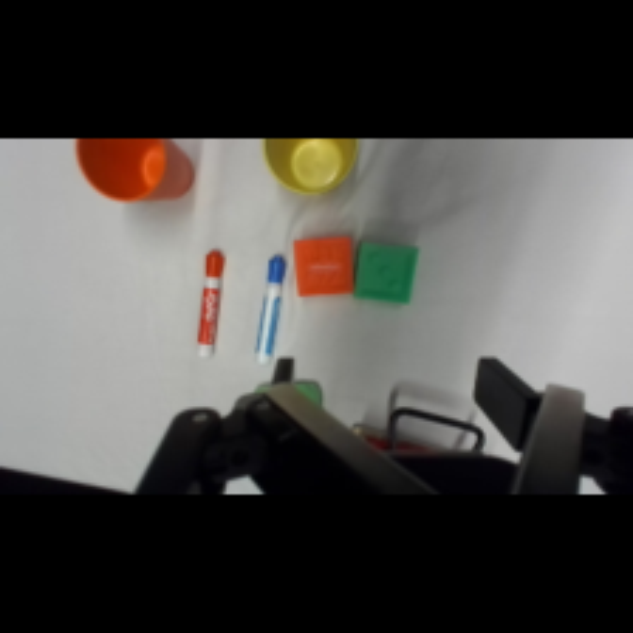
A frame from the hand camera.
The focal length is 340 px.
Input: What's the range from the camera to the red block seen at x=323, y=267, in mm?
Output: about 344 millimeters
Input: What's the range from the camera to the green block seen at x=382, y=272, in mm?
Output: about 339 millimeters
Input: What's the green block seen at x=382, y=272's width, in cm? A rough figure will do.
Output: about 6 centimeters
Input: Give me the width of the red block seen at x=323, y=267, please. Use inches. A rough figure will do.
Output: about 2 inches
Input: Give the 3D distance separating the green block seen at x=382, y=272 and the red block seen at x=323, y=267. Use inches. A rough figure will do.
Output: about 2 inches
